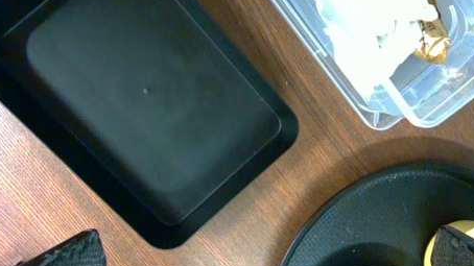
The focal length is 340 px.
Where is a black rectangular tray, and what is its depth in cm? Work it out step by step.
Location: (93, 44)
Edges: (52, 149), (205, 12)
Size in the image = sqrt((205 - 52)^2 + (149 - 12)^2) = 205 px
Actual size ≈ 19.6 cm
Depth = focal length * actual size / size in the image = 340 * 19.6 / 205 = 32.5 cm
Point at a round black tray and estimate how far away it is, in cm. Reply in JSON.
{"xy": [369, 232], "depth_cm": 39.7}
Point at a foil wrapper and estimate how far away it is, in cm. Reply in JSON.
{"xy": [431, 51], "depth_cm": 36.7}
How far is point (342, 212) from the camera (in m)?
0.390
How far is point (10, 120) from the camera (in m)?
0.327
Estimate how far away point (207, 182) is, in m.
0.364
